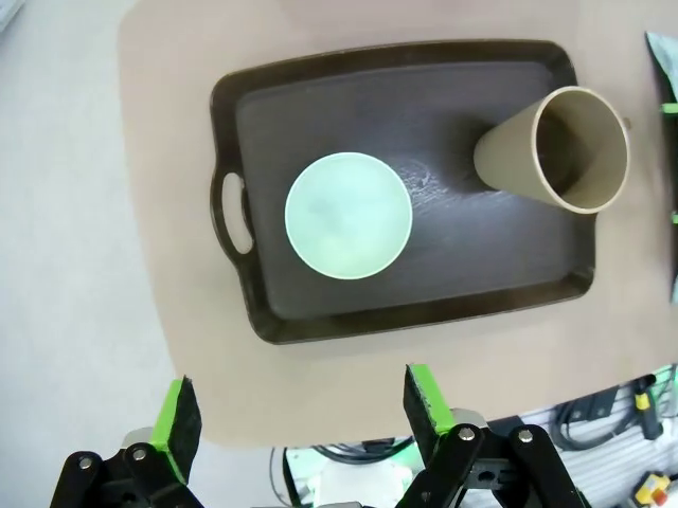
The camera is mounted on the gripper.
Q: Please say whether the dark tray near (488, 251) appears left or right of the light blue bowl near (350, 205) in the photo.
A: right
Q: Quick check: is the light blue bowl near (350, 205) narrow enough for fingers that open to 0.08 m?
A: no
